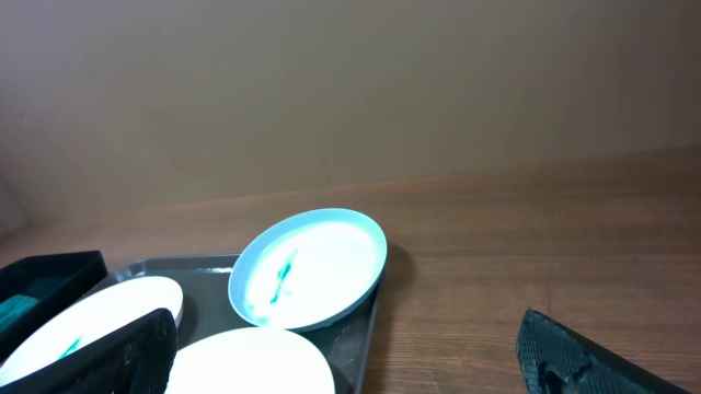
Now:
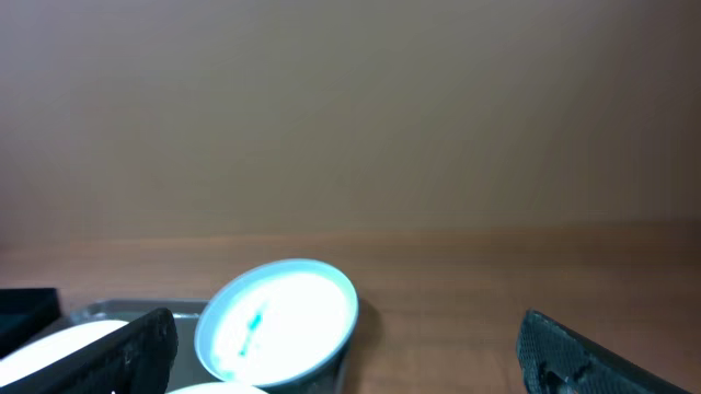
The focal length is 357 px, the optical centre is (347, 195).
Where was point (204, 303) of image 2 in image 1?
[236, 257]
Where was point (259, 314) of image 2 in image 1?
[289, 263]
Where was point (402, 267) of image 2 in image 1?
[432, 211]
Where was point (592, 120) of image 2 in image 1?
[645, 32]
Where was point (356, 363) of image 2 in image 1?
[388, 305]
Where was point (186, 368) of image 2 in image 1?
[221, 316]
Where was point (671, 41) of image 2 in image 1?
out of view
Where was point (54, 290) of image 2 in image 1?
[98, 253]
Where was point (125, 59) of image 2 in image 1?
[133, 20]
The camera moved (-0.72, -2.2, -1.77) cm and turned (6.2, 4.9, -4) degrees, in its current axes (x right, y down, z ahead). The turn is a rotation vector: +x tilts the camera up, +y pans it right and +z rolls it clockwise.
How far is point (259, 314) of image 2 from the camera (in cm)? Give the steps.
Same point in image 1: (289, 263)
Lens distortion: small
Corrected for the turn = (289, 263) rotated by (-6.2, -4.9, 4) degrees = (249, 300)
Shift in y = 300 - 314 = -14 px
Pixels from centre = 300 - 195 = 105 px
Depth = (focal length × move down - pixels from centre × move ahead) / shift = (357 × (-2.2) - 105 × (-1.77)) / (-14) = (-785.4 - (-185.85)) / (-14) = -599.55 / (-14) = 42.8 cm
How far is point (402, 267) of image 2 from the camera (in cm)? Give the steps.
Same point in image 1: (432, 211)
Lens distortion: small
Corrected for the turn = (432, 211) rotated by (-6.2, -4.9, 4) degrees = (398, 254)
Shift in y = 254 - 267 = -13 px
Pixels from centre = 254 - 195 = 59 px
Depth = (focal length × move down - pixels from centre × move ahead) / shift = (357 × (-2.2) - 59 × (-1.77)) / (-13) = (-785.4 - (-104.43)) / (-13) = -680.97 / (-13) = 52.4 cm
